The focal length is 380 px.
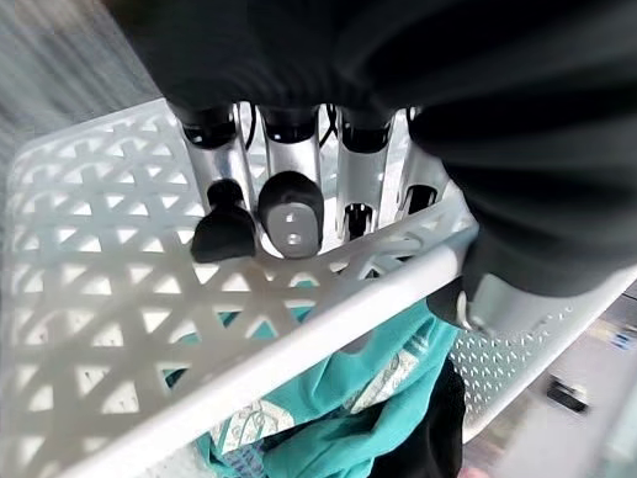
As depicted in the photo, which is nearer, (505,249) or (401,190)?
(505,249)

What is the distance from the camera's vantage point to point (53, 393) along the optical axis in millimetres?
87

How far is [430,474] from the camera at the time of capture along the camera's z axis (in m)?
0.272

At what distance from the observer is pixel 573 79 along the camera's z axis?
0.042 metres

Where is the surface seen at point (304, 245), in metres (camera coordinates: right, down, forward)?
(-0.004, 0.002, 0.107)

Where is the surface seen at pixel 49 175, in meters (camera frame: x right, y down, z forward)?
(-0.105, -0.024, 0.159)

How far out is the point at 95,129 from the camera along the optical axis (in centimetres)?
17.9

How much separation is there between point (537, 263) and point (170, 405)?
0.072 metres

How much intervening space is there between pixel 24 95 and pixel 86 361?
25.99 inches

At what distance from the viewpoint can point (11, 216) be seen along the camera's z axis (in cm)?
14.8

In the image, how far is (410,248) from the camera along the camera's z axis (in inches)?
3.91

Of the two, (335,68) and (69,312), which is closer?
(335,68)

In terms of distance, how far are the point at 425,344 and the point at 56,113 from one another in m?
0.670

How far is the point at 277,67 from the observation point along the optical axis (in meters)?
0.070

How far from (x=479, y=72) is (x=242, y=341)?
71 millimetres

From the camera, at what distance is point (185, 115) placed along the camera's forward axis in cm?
9.5

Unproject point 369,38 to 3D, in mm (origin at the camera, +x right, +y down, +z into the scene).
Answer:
(7, -26, 54)

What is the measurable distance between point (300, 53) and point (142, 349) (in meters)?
0.076

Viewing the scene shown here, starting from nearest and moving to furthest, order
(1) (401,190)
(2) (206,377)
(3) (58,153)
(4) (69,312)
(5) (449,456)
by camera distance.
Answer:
(2) (206,377)
(4) (69,312)
(1) (401,190)
(3) (58,153)
(5) (449,456)

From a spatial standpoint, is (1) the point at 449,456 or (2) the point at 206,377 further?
(1) the point at 449,456

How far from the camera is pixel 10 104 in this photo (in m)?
0.585

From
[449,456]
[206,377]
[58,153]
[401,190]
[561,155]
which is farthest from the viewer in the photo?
[449,456]

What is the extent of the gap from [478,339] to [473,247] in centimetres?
24.2
